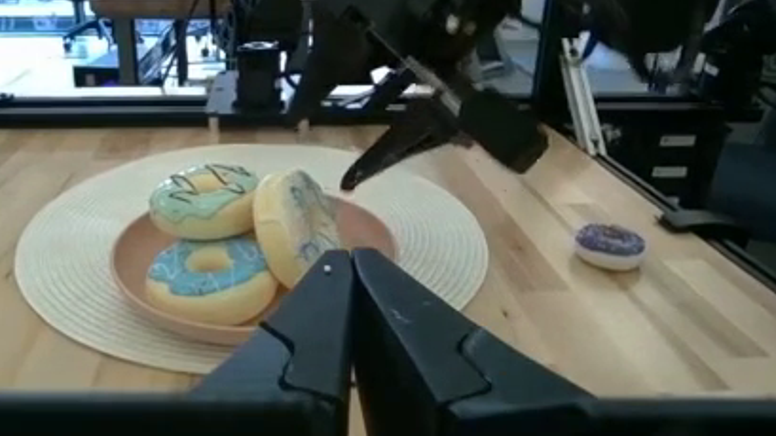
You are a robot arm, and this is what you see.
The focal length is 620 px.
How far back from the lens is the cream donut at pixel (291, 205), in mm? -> 375 mm.
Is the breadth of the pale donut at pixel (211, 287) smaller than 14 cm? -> Yes.
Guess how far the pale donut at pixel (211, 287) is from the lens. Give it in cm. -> The depth is 36.3 cm.
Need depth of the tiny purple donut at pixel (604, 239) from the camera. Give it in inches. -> Roughly 18.2 in.
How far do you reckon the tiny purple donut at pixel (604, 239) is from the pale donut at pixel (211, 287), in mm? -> The distance is about 300 mm.
